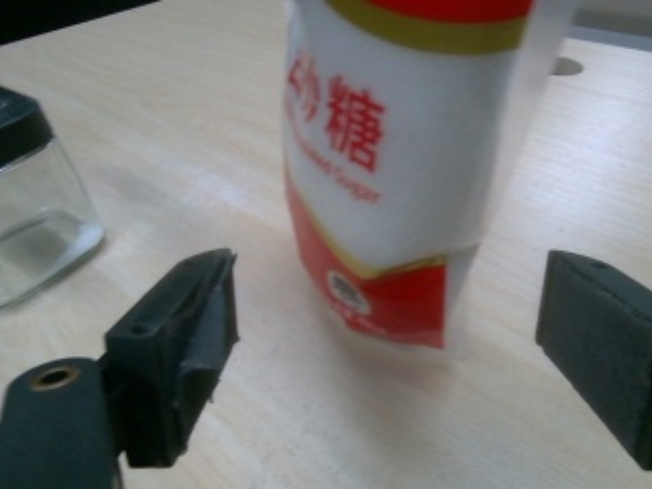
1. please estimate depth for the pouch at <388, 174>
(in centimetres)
12.4 cm.
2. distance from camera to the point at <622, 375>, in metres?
0.074 m.
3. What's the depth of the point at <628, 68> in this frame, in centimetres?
38.1 cm.
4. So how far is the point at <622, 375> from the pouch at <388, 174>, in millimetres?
74 mm.
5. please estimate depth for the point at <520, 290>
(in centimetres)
20.9 cm.
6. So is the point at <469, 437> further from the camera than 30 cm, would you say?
No.
